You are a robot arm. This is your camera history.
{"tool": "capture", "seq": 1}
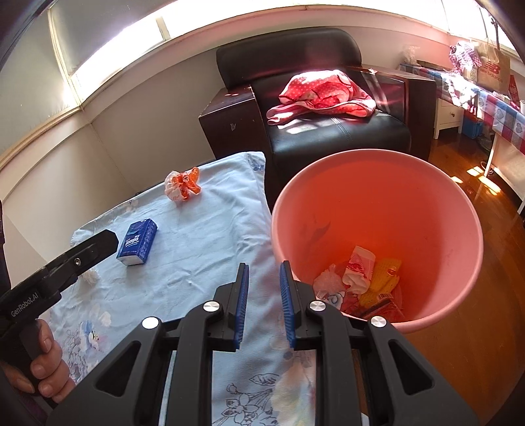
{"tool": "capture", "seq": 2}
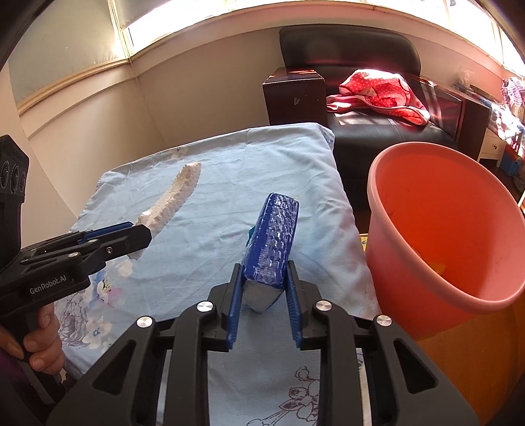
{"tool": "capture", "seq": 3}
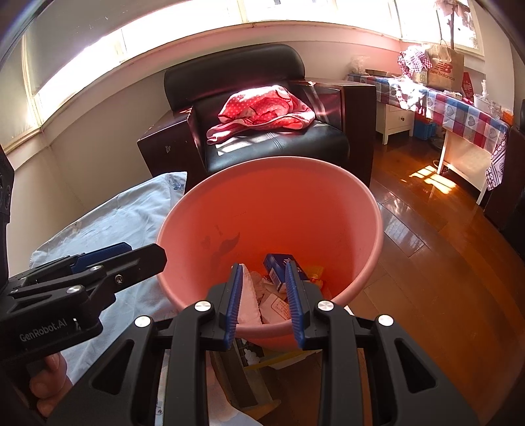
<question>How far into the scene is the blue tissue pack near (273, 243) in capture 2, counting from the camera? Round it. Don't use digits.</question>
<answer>five inches</answer>
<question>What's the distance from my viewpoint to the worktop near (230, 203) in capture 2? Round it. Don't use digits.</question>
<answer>ten inches</answer>
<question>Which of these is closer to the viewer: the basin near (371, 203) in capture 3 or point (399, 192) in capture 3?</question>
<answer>the basin near (371, 203) in capture 3</answer>
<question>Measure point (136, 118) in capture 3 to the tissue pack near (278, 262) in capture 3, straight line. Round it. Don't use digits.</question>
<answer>forty-nine inches</answer>
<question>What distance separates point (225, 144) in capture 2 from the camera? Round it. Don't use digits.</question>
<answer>fourteen inches</answer>
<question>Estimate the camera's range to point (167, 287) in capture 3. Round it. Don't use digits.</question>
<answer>six inches</answer>
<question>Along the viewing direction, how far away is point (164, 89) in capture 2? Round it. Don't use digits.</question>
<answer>forty-two inches</answer>
